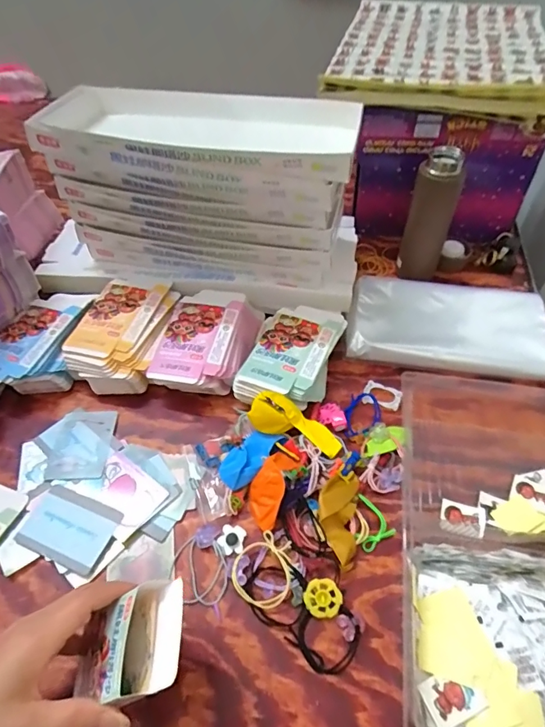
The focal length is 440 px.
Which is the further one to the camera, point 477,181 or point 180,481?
point 477,181

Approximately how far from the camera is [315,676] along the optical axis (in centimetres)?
36.2

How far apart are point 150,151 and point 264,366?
257mm

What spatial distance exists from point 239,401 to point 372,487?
0.594ft

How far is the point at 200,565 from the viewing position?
1.374ft

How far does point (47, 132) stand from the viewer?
47.3 cm

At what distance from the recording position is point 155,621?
1.029ft

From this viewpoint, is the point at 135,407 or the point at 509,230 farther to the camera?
the point at 509,230

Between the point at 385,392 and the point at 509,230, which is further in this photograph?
the point at 509,230

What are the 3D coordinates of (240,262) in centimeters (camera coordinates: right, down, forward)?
(-4.1, -13.0, 56.9)

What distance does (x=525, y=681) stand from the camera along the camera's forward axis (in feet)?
1.053

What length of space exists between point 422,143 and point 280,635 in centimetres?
62.8

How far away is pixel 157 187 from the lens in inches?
19.98

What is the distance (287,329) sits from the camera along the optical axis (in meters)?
0.554

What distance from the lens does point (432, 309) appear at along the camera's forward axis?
594 mm

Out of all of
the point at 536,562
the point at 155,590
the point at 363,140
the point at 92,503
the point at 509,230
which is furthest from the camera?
the point at 509,230

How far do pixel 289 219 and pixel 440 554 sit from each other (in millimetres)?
377

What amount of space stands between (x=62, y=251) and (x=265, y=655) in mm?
588

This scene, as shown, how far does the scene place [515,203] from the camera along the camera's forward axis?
26.42 inches

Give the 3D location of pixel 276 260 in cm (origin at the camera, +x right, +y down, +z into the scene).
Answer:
(0.5, -13.1, 56.3)

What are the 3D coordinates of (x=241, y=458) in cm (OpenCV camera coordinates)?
(-3.3, 9.9, 46.1)

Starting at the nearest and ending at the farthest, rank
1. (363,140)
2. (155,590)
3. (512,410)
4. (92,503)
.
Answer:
(155,590), (92,503), (512,410), (363,140)

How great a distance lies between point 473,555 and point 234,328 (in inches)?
13.75
